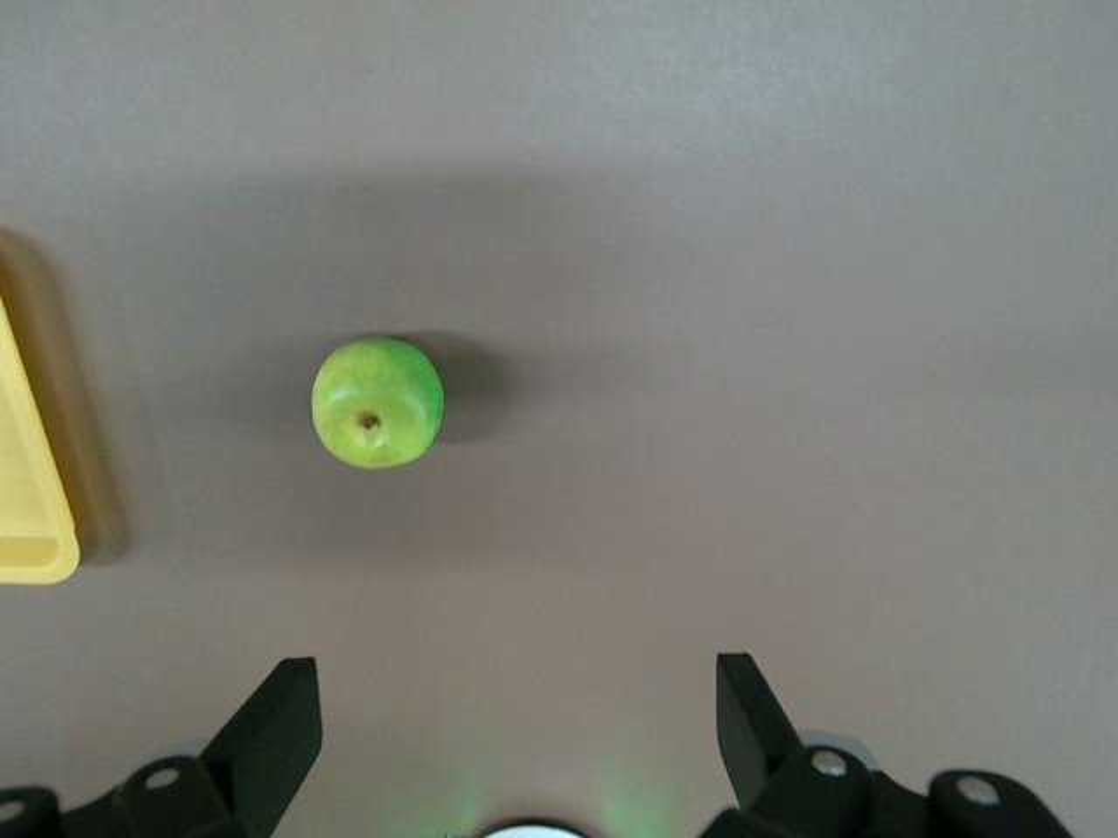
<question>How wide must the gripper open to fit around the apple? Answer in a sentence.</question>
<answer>I'd put it at 8.0 cm.</answer>
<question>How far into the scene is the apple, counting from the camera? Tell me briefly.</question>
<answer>Depth: 40.2 cm.</answer>
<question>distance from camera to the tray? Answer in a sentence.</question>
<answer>That's 51.9 cm.</answer>
